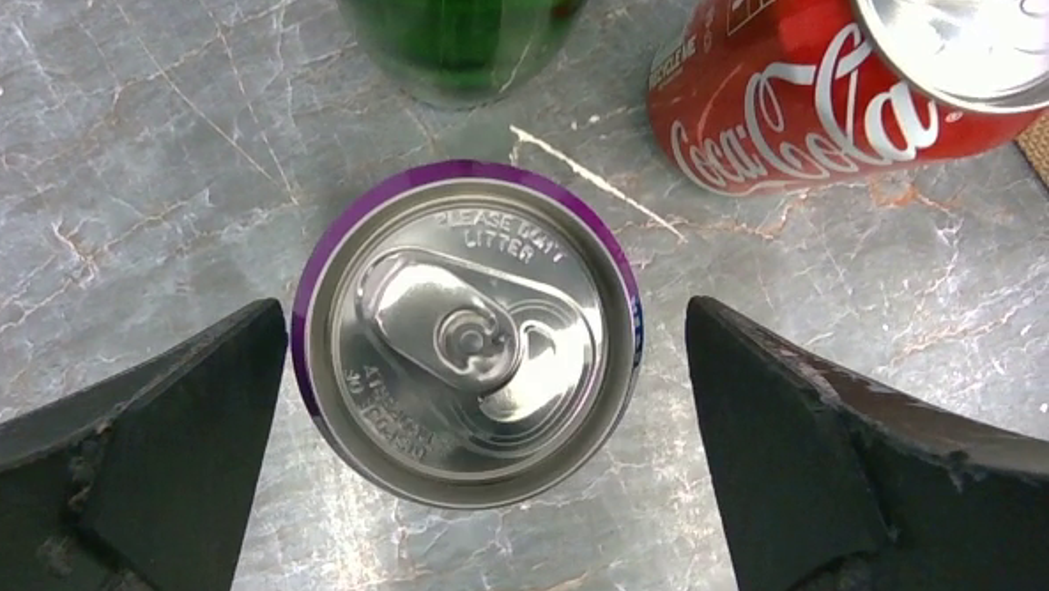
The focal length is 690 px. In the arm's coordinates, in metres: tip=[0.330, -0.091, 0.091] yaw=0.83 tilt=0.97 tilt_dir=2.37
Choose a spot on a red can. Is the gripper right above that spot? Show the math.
Red can: pixel (874, 39)
Spot straight below the gripper: (482, 314)
Error right in the picture ≈ 0.066 m
Error up in the picture ≈ 0.048 m
Picture right, in the arm's axes = (cos(yaw), sin(yaw)) = (cos(0.83), sin(0.83)) = (0.675, 0.738)
Picture up, in the arm's axes = (-sin(yaw), cos(yaw)) = (-0.738, 0.675)
Move = error right * picture right + error up * picture up = 0.066 * (0.675, 0.738) + 0.048 * (-0.738, 0.675) = (0.009, 0.081) m
Goal = tip + move = (0.330, -0.091) + (0.009, 0.081) = (0.339, -0.010) m
Length of the move = sqrt(0.009^2 + 0.081^2) = 0.081 m
Lined up (within 0.02 m)? 0.081 >= 0.02, so no
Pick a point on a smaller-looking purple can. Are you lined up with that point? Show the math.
Smaller-looking purple can: pixel (469, 331)
Spot straight below the gripper: (482, 314)
Error right in the picture ≈ -0.003 m
Error up in the picture ≈ -0.001 m
Picture right, in the arm's axes = (cos(yaw), sin(yaw)) = (cos(0.83), sin(0.83)) = (0.675, 0.738)
Picture up, in the arm's axes = (-sin(yaw), cos(yaw)) = (-0.738, 0.675)
Move = error right * picture right + error up * picture up = -0.003 * (0.675, 0.738) + (-0.001) * (-0.738, 0.675) = (-0.001, -0.003) m
Goal = tip + move = (0.330, -0.091) + (-0.001, -0.003) = (0.329, -0.094) m
Length of the move = sqrt((-0.001)^2 + (-0.003)^2) = 0.003 m
Lined up (within 0.02 m)? 0.003 < 0.02, so yes
